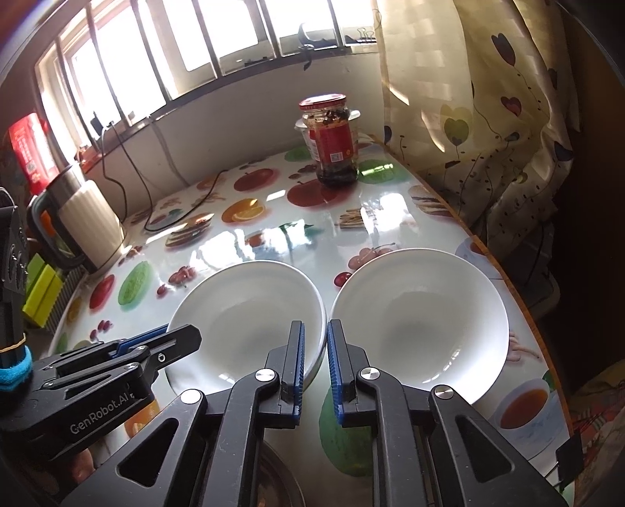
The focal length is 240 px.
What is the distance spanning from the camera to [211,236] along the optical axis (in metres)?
0.338

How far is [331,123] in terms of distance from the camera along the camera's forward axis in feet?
0.892

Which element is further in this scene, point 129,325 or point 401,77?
point 401,77

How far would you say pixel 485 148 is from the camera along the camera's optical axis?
31.0 centimetres

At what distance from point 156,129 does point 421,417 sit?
0.676 meters

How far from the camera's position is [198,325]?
15.6 centimetres

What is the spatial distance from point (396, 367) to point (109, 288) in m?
0.468

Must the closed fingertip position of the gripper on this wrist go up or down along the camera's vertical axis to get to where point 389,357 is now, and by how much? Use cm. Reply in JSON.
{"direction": "down", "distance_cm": 2.6}

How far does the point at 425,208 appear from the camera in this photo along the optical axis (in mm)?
269

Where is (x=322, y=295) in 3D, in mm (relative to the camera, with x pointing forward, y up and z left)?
(224, -29, -10)

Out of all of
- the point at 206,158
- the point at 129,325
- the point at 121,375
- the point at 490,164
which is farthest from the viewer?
the point at 206,158

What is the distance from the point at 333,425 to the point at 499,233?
431mm

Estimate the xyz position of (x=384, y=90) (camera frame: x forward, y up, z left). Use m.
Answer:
(0.366, 0.345, -0.144)

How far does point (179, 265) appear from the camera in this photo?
308 mm

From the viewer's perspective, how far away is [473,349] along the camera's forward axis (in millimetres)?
118

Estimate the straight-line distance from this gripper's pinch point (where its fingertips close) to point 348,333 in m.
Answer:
0.025

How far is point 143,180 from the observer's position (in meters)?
0.508

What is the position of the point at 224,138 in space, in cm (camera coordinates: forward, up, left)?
(48.5, 30.0, 20.6)

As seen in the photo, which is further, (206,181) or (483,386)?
(206,181)

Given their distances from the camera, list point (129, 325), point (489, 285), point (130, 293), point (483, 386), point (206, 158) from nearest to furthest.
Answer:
point (483, 386)
point (489, 285)
point (129, 325)
point (130, 293)
point (206, 158)

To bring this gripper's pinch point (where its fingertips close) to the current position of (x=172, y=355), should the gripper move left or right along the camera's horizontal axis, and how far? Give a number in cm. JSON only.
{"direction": "left", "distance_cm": 8.3}

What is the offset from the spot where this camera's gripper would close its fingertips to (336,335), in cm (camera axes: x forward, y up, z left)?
(-2.1, 0.3, -1.0)

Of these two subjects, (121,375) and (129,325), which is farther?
(129,325)

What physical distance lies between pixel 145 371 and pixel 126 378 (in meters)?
0.021

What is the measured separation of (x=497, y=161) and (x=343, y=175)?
12.21 inches

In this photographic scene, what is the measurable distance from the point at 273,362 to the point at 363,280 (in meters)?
0.086

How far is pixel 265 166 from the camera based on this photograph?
47.5cm
